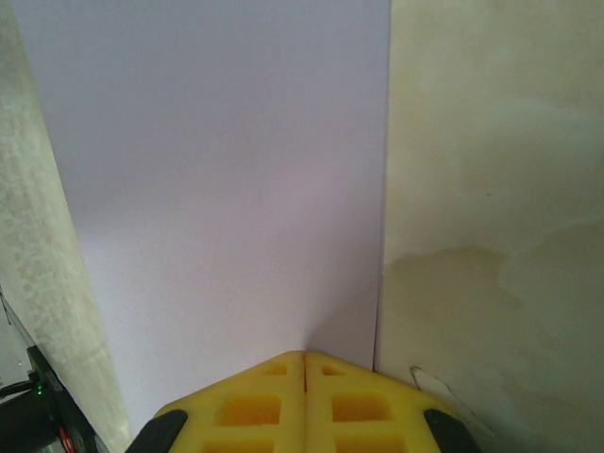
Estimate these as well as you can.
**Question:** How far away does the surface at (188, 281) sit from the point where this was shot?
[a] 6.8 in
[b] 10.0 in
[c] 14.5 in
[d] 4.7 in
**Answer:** d

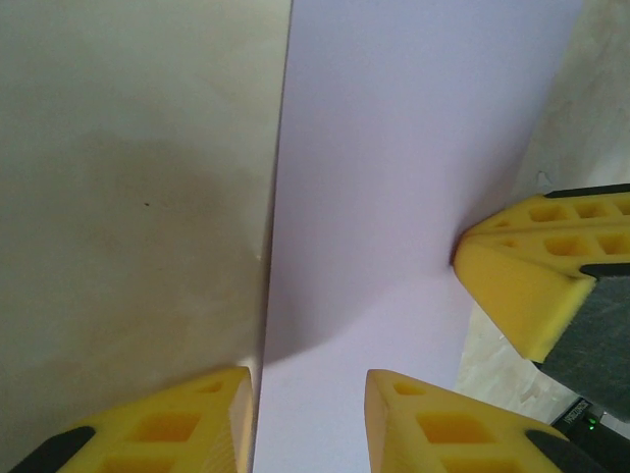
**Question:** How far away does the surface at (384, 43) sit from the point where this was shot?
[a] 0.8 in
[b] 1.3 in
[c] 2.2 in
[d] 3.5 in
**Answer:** d

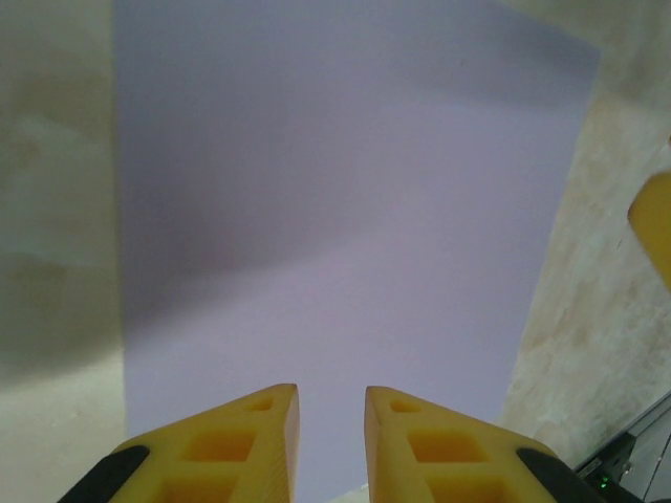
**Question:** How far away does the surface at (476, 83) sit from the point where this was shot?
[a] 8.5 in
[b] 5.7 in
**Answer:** b

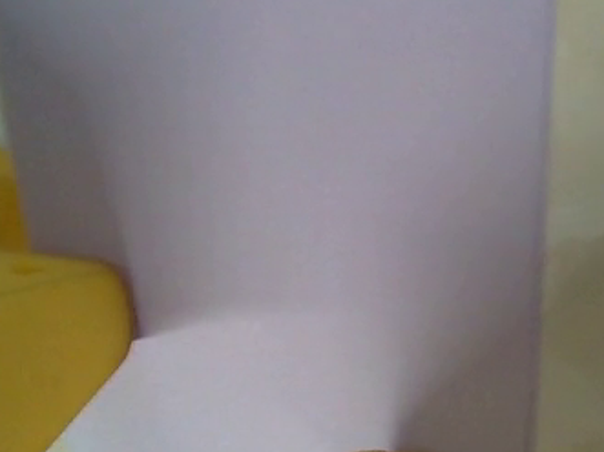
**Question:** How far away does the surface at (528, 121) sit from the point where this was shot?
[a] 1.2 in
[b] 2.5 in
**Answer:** b

